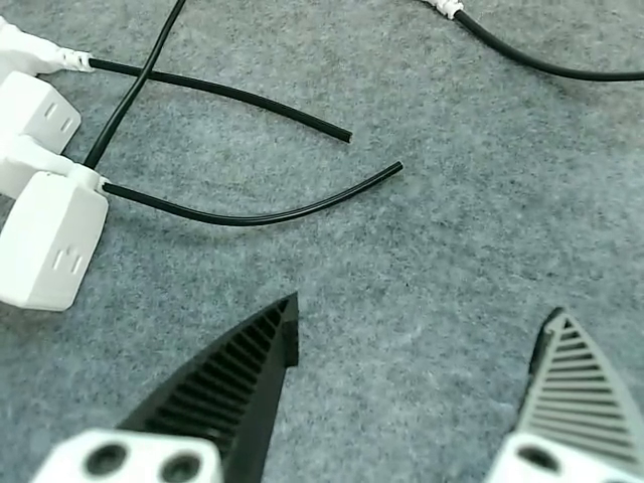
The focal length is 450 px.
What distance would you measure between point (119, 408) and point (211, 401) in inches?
3.65

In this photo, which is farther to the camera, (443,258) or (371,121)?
(371,121)

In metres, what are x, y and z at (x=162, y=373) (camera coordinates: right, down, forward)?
(-0.058, 0.048, 0.167)

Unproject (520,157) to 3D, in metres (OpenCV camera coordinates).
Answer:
(0.085, -0.036, 0.196)

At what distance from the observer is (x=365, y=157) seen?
0.198 meters

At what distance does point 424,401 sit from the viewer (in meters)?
0.160

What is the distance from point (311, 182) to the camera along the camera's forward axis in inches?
7.65

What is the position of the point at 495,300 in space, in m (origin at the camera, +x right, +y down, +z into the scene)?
(0.066, 0.022, 0.173)

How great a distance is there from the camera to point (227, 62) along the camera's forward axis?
222 millimetres

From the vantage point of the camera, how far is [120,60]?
0.738 feet

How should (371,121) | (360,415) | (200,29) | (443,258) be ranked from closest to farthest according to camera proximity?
(360,415), (443,258), (371,121), (200,29)

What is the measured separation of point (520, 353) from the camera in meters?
0.165

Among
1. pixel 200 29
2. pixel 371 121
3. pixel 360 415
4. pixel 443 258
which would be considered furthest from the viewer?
pixel 200 29

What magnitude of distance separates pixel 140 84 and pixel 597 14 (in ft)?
0.746

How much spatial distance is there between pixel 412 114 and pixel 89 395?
0.174 meters

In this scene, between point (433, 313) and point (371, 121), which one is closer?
point (433, 313)

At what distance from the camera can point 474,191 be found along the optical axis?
0.624 feet

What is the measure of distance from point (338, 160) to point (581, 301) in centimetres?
11.0

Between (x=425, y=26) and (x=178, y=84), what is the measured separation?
4.86 inches

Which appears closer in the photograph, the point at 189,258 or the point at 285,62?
the point at 189,258

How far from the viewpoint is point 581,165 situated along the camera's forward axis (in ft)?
0.636

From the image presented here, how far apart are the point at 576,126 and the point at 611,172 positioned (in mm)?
26

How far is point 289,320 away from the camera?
11.9 cm
